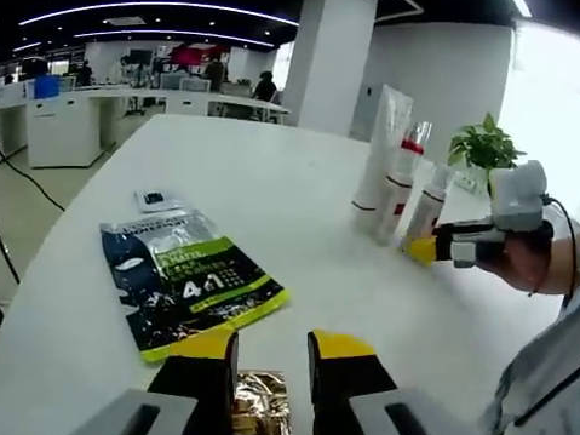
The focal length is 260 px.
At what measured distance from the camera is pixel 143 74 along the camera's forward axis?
3.715 meters

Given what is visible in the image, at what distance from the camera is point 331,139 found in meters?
1.012

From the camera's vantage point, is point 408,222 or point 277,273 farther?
point 408,222

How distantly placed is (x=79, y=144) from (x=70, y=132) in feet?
0.524

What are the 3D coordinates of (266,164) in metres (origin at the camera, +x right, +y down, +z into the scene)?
(-0.045, -0.105, 0.498)

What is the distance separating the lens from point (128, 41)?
380.5 centimetres

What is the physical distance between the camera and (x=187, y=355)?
0.255 ft

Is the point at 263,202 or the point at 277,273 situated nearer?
the point at 277,273

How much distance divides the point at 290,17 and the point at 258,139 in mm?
4542

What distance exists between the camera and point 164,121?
71.5 centimetres

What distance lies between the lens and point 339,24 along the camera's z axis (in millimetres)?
2267

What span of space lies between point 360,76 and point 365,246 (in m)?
3.028

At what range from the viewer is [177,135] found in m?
0.578

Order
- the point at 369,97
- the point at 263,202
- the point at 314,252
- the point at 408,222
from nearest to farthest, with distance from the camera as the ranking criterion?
the point at 314,252 → the point at 263,202 → the point at 408,222 → the point at 369,97

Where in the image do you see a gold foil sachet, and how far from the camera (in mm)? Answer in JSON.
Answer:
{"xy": [260, 417], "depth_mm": 104}

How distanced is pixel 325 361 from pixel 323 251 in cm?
18.3

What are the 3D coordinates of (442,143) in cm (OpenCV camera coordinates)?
(168.9, -79.1, 236.5)

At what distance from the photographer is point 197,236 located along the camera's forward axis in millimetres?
235
